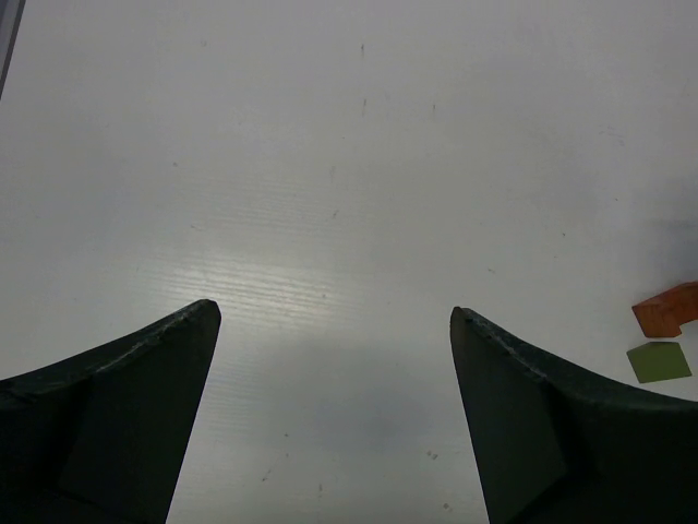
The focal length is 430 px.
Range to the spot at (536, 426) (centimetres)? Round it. 8 cm
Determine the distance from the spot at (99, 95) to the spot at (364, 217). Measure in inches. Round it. 10 in
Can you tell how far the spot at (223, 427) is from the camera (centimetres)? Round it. 33 cm
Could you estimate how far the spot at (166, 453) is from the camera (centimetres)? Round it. 11 cm
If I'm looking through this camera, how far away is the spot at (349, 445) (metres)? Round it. 0.34 m
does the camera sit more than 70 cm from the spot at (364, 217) No
